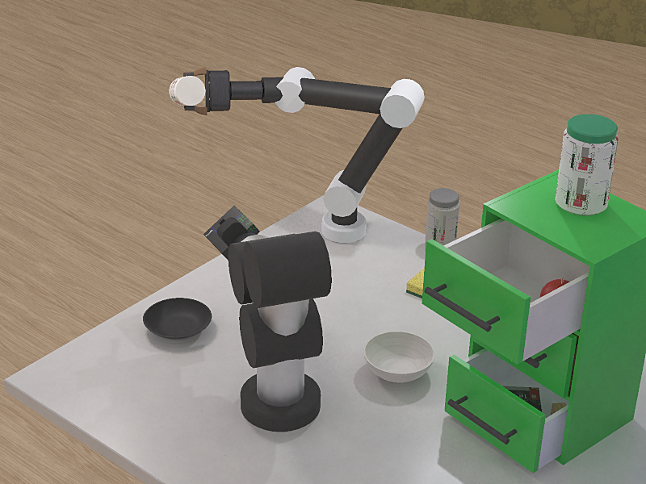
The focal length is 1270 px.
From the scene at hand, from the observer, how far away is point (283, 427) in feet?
7.17

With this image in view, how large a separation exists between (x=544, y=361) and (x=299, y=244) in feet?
1.45

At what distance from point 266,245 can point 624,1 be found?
3.98 metres

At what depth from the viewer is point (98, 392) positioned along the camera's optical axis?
2277 mm

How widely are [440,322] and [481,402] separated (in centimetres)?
35.5

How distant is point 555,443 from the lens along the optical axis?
2.11 metres

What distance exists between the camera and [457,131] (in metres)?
4.92

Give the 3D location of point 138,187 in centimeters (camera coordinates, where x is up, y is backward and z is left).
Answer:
(19.3, -450.7, 65.3)

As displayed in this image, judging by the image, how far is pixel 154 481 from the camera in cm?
209.7

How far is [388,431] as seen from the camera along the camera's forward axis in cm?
220.0

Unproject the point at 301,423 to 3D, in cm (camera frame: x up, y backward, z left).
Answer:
(-31.4, -219.4, 3.7)

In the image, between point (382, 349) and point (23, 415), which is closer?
point (382, 349)

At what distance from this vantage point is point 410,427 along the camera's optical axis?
221.2 cm

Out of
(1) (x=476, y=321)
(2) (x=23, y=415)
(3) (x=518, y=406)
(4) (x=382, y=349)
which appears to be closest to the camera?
(1) (x=476, y=321)

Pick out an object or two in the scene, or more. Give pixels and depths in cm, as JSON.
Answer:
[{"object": "jar", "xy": [442, 216], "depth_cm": 261.3}]

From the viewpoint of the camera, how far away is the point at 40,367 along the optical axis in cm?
233.5

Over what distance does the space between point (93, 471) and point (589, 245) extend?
1736mm

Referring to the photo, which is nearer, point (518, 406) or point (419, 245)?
point (518, 406)
